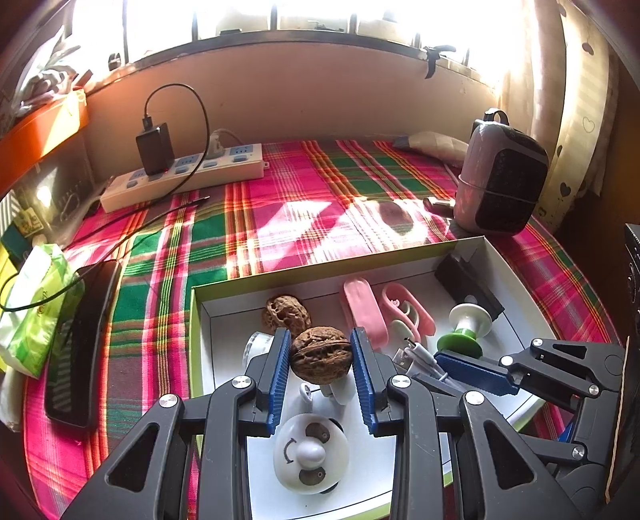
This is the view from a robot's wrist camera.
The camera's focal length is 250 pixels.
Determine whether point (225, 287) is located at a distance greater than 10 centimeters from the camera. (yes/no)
yes
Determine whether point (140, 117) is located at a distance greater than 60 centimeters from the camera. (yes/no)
no
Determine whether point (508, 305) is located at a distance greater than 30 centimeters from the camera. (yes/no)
no
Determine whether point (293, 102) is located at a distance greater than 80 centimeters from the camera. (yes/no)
no
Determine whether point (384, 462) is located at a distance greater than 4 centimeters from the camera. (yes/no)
yes
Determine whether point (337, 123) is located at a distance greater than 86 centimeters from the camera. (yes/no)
no
